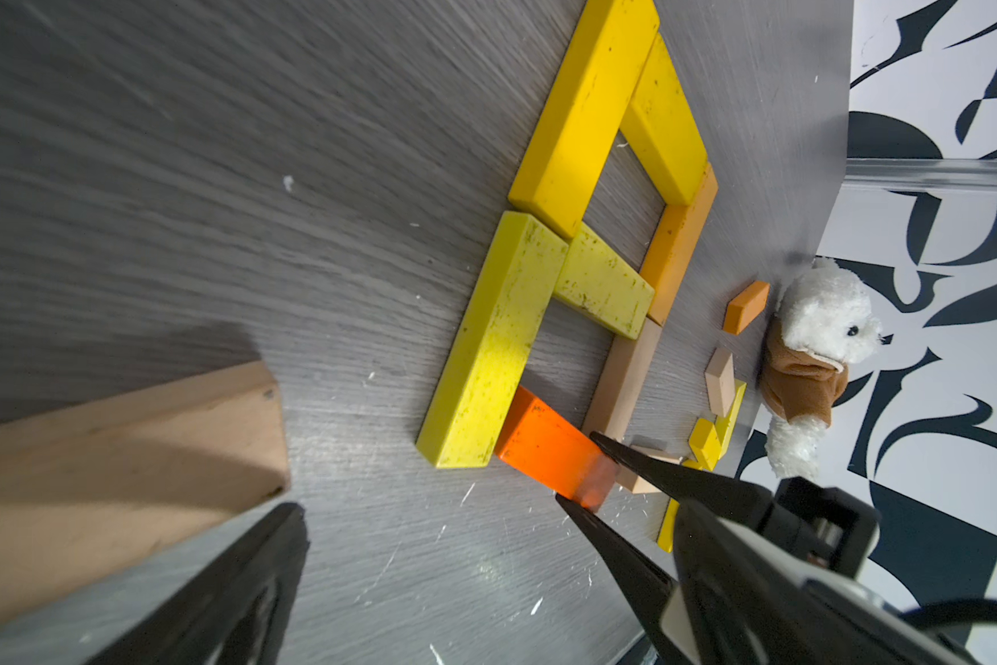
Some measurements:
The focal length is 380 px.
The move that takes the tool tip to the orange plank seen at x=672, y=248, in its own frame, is 0.111m right, 0.019m up and 0.147m forward.
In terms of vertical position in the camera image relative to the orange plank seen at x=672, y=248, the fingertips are further down.
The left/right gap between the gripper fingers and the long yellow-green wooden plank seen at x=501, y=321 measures 0.008m right.
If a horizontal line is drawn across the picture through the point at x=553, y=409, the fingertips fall below it.
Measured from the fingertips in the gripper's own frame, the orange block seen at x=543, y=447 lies 0.028m right, 0.035m down and 0.060m forward.
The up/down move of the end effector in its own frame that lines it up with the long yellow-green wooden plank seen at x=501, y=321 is 0.024m up.
